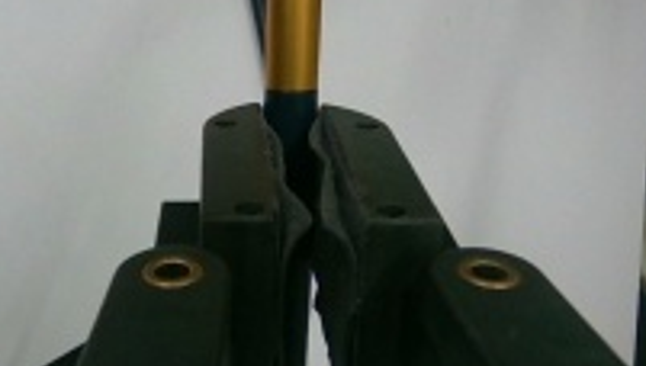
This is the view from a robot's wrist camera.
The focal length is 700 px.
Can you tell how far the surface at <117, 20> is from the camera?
about 26.0 cm
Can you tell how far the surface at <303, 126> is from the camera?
about 9.3 cm
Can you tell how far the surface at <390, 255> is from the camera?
about 7.4 cm
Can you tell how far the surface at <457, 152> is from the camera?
about 26.1 cm
